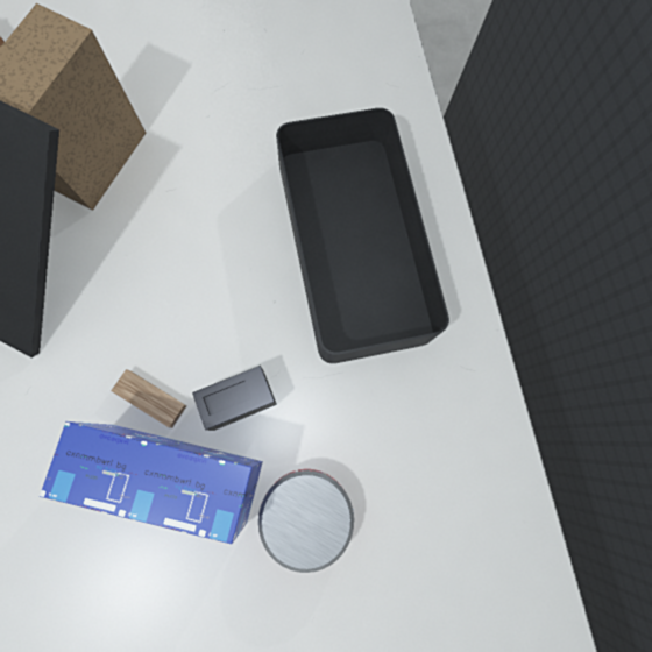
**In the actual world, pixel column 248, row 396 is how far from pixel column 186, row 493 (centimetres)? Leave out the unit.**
11

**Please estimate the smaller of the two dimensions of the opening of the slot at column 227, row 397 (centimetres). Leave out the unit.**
2

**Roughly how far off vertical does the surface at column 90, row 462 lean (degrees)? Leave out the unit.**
90

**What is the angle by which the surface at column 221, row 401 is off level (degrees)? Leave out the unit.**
0

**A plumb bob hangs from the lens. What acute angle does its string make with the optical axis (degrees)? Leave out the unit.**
13

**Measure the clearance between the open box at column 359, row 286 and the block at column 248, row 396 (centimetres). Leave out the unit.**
6

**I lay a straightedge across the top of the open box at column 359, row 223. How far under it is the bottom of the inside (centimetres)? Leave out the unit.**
5

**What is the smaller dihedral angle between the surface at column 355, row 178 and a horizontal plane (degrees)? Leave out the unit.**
0

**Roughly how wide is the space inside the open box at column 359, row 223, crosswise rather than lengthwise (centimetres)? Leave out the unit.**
12

